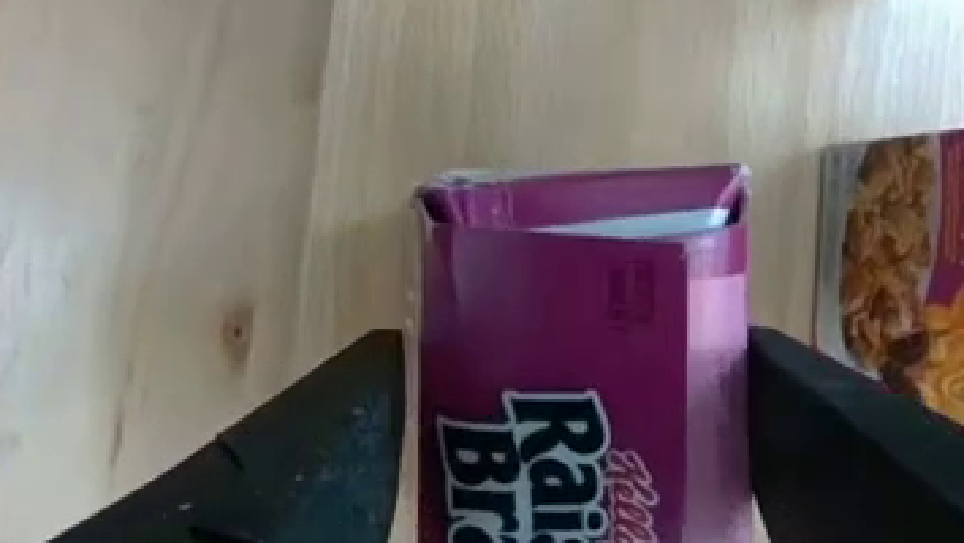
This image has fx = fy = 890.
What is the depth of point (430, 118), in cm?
21.8
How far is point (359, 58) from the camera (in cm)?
21.2
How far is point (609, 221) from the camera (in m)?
0.096
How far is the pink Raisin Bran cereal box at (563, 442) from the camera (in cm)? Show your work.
Physical size ≈ 3.5 cm
Edges: (419, 442), (745, 442)
Size in the image = 745 - 419 = 326 px
Depth = focal length × physical size / size in the image = 890 × 3.5 / 326 = 9.6 cm
